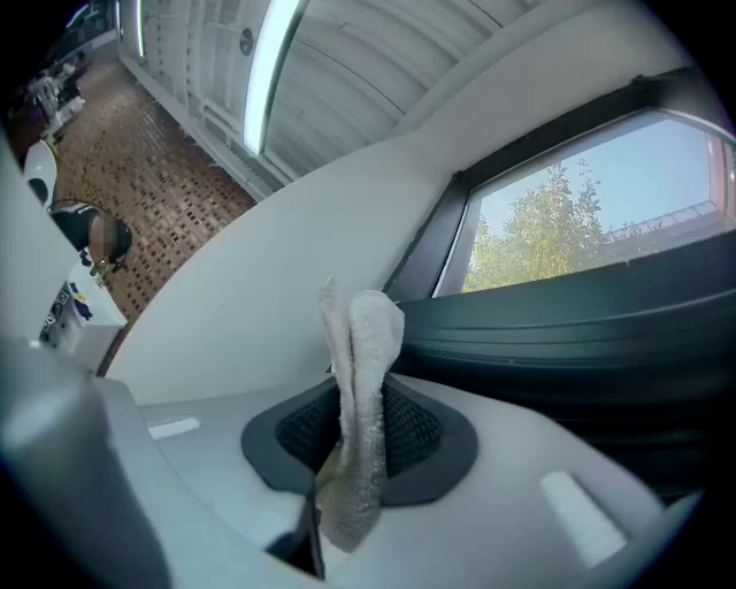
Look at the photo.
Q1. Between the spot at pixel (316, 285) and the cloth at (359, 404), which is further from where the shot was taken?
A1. spot at pixel (316, 285)

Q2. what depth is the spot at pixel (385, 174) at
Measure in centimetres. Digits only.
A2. 38.2

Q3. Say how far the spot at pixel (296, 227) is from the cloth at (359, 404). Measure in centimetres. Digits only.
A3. 26.5

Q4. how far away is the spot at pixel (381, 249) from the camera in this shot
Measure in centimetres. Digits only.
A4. 34.0

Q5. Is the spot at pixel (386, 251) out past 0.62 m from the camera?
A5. nope

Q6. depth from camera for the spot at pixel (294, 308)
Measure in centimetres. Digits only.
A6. 24.1

